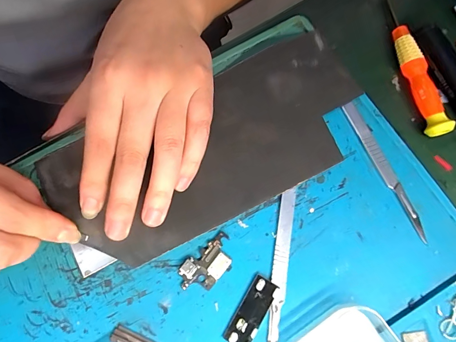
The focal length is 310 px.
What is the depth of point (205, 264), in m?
0.193
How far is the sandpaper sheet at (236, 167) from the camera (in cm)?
21.1
